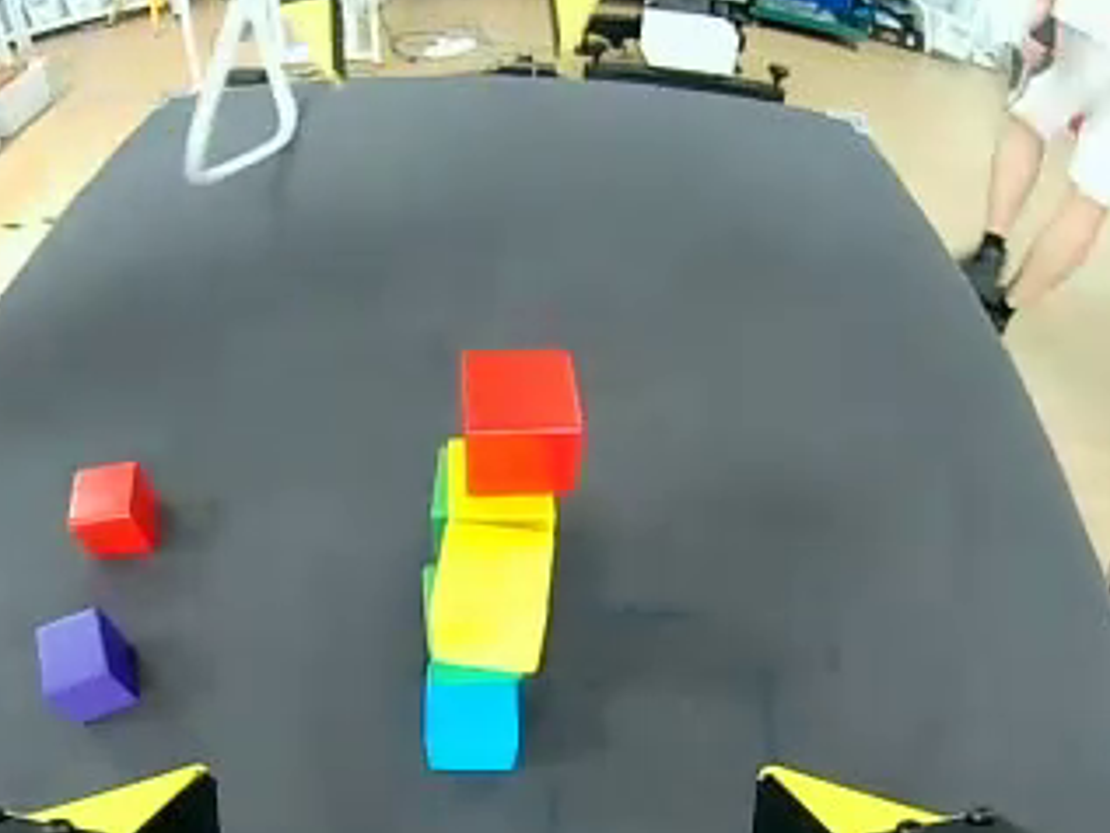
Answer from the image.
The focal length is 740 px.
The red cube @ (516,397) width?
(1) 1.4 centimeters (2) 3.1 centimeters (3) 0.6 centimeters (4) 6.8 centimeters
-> (2) 3.1 centimeters
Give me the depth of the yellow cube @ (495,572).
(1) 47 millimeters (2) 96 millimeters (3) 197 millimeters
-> (3) 197 millimeters
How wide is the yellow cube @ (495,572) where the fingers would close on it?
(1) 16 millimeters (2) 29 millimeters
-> (2) 29 millimeters
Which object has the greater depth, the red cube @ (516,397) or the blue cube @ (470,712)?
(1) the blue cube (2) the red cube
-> (1) the blue cube
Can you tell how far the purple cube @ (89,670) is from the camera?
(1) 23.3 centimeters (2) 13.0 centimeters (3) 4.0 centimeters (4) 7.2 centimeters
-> (1) 23.3 centimeters
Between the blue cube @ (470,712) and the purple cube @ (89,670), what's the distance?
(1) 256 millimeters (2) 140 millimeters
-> (2) 140 millimeters
